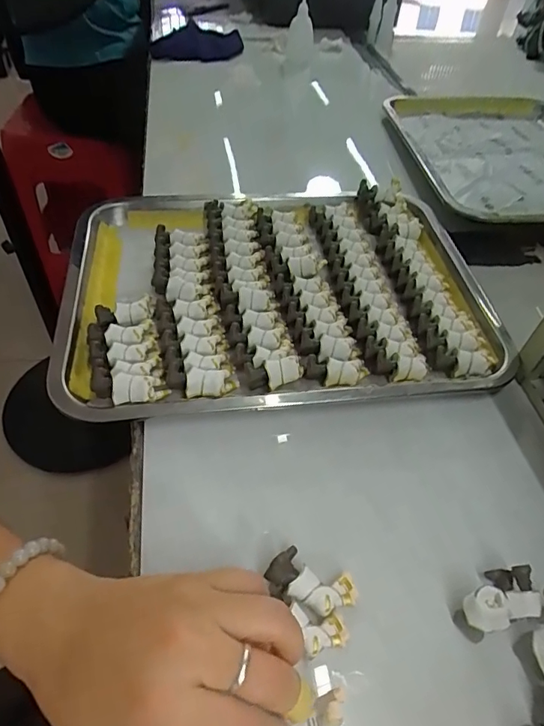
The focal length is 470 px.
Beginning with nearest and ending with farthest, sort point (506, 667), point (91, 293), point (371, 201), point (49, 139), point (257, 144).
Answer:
point (506, 667), point (91, 293), point (371, 201), point (257, 144), point (49, 139)

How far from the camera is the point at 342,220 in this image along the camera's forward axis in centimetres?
46.0

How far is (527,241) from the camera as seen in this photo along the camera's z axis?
0.499 metres

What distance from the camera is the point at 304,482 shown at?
295mm

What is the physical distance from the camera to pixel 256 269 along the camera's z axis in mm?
409

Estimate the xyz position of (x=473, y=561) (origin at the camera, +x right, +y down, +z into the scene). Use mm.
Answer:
(123, 121, 284)

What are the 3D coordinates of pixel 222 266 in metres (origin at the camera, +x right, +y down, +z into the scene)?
(-0.043, -0.083, 0.400)

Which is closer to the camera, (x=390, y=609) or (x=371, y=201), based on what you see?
(x=390, y=609)

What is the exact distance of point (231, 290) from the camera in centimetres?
37.8

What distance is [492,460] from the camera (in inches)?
13.12

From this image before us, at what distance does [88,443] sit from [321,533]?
1193 mm

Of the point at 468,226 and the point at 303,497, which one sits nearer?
the point at 303,497

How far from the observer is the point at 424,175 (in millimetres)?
531

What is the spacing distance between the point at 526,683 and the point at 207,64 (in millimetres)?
912

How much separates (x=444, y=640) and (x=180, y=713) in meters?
0.155

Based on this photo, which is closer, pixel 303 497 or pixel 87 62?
pixel 303 497

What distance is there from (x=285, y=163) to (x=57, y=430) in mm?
944

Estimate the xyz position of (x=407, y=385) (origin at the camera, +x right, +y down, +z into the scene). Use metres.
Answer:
(0.098, 0.016, 0.338)

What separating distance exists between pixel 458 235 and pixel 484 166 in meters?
0.129

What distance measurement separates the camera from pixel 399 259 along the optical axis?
42.3 cm

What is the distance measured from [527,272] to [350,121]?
722mm

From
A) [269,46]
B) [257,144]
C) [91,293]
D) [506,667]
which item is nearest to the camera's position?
[506,667]

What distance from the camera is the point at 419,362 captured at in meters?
0.350
